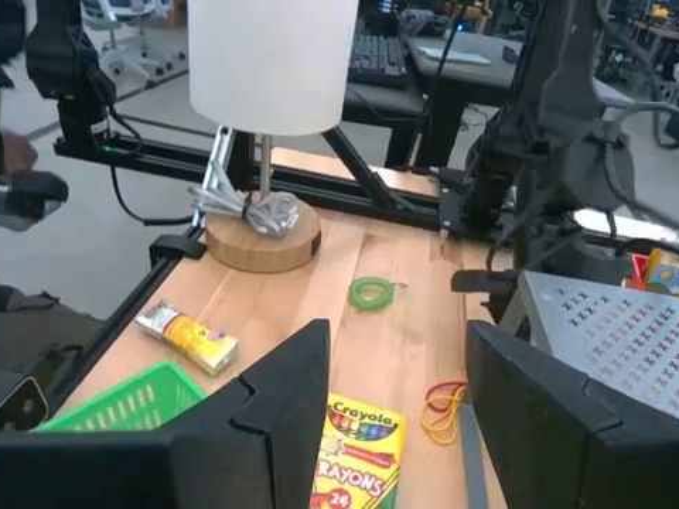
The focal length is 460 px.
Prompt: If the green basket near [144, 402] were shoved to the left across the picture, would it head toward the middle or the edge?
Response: the edge

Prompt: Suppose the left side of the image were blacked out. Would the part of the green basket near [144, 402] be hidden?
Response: yes

